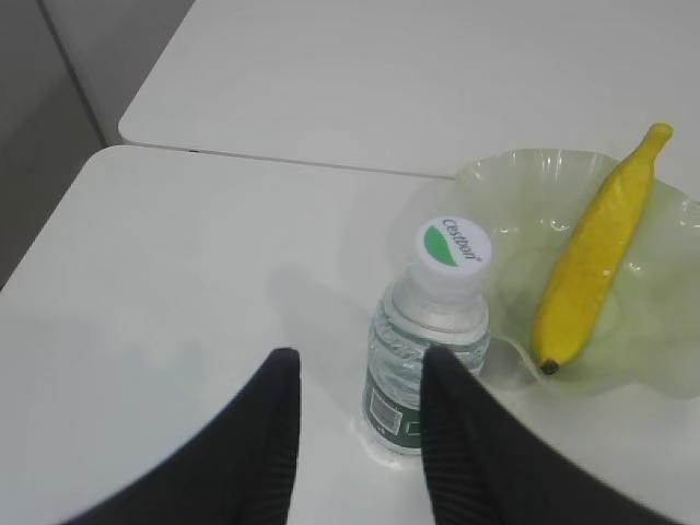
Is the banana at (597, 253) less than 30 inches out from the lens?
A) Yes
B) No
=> A
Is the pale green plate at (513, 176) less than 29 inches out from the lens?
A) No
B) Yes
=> B
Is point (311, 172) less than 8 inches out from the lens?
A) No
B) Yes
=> A
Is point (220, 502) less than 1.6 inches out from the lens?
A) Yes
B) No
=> B
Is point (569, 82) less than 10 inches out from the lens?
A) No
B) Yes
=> A
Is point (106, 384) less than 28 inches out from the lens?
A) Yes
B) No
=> A
